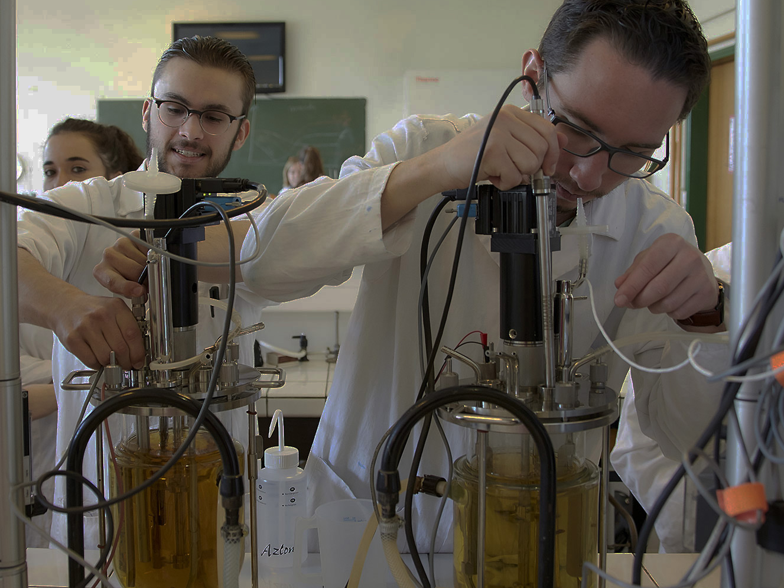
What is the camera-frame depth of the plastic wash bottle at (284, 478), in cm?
109.5
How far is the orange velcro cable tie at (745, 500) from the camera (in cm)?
53.0
